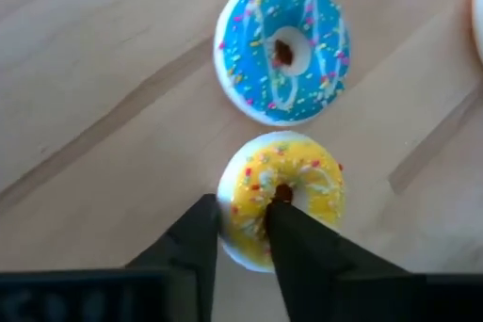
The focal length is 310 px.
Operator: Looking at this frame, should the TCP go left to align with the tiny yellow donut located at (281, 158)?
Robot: No
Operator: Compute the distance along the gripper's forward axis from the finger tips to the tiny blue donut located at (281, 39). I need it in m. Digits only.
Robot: 0.028
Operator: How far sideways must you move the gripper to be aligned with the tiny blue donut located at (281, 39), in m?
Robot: right 0.014
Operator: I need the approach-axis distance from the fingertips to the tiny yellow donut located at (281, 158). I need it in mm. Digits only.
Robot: 9
